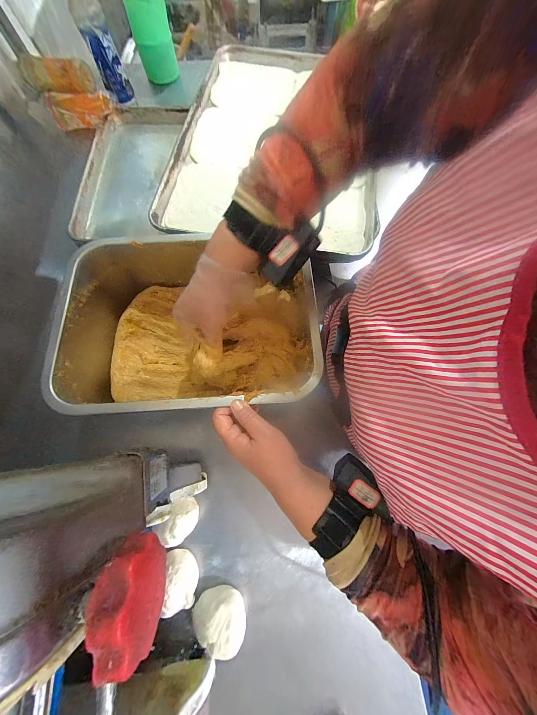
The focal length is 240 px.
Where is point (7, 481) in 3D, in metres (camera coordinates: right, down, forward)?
(-0.139, 0.066, 0.129)

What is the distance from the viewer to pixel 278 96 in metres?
0.60

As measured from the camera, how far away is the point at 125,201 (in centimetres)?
54.0

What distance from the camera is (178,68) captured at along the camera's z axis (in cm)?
73.1

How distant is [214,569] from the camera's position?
359mm

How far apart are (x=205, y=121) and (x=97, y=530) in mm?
749

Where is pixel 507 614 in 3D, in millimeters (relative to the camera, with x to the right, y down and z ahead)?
(155, 167, 157)

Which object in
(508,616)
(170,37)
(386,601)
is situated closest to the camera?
(508,616)

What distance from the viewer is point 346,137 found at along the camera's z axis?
206 millimetres

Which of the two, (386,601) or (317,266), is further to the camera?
(317,266)

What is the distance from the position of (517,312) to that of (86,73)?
1.14 meters

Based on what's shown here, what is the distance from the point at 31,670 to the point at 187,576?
0.32 m

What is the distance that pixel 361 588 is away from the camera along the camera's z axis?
22.4 cm

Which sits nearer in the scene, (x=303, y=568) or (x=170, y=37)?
(x=303, y=568)

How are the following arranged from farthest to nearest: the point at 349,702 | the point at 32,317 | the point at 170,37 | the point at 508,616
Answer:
1. the point at 170,37
2. the point at 32,317
3. the point at 349,702
4. the point at 508,616

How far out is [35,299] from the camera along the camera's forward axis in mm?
554

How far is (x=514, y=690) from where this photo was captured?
0.15 m

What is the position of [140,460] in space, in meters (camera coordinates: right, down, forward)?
(-0.096, 0.077, 0.181)

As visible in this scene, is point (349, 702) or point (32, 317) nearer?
point (349, 702)

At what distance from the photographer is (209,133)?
53.7 centimetres

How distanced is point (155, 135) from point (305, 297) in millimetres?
581

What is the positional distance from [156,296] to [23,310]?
35.1 cm

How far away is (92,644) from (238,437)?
0.613 feet
